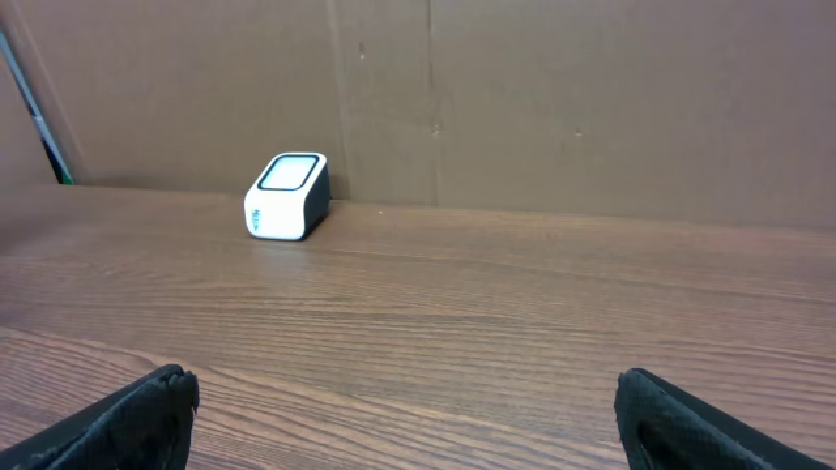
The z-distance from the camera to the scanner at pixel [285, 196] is 55.7 cm.
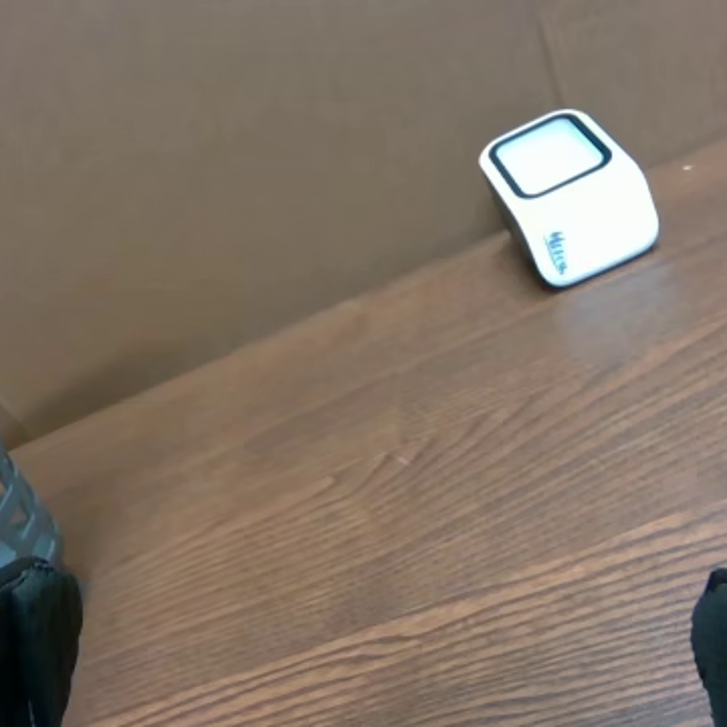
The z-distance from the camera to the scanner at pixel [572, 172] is 46.0 cm.
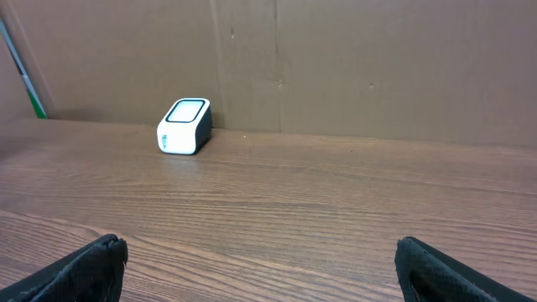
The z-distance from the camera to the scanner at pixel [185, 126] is 55.7 cm.
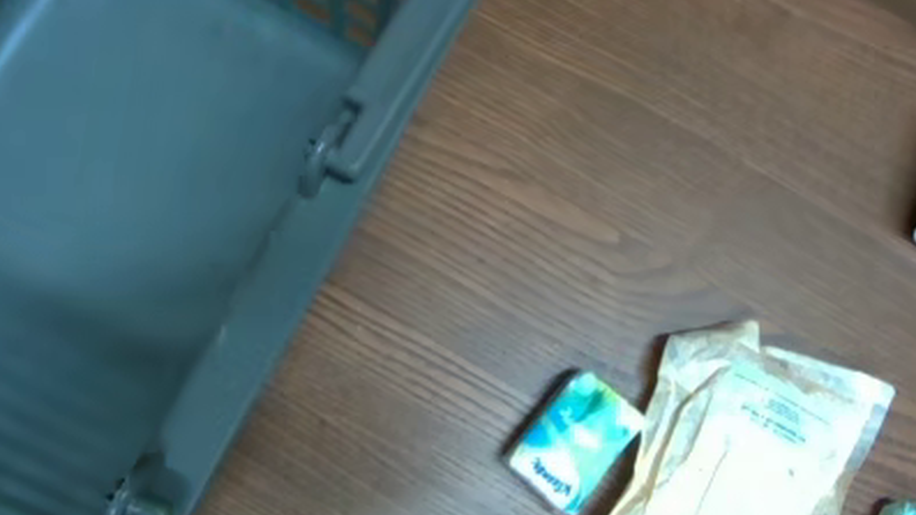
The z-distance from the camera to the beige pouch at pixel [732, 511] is 44.0 cm.
